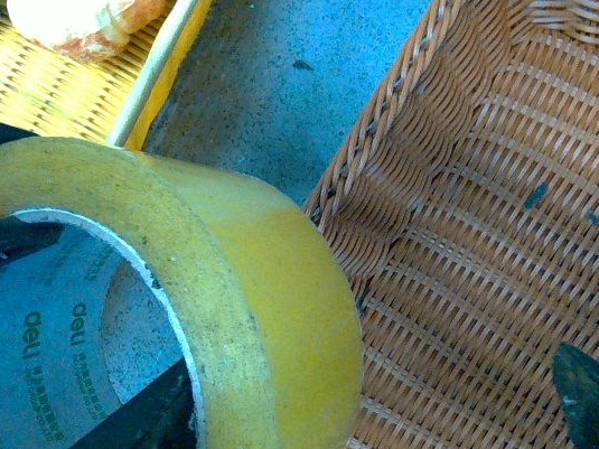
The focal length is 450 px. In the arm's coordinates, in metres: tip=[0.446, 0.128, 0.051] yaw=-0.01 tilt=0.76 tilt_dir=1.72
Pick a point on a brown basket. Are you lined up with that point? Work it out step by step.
Brown basket: at (503, 203)
Going straight down, the gripper lands at: (390, 356)
Offset right in the image: about 0.060 m
Offset up in the image: about 0.079 m
Image right, in the arm's axes = (cos(yaw), sin(yaw)) = (cos(-0.01), sin(-0.01)) = (1.000, -0.010)
Image up, in the arm's axes = (-sin(yaw), cos(yaw)) = (0.010, 1.000)
Move = offset right * image right + offset up * image up = 0.060 * (1.000, -0.010) + 0.079 * (0.010, 1.000) = (0.061, 0.078) m
New position = tip + move = (0.446, 0.128) + (0.061, 0.078) = (0.507, 0.206) m
Length of the move = sqrt(0.061^2 + 0.078^2) = 0.099 m
Lined up (within 0.02 m)? 0.099 >= 0.02, so no
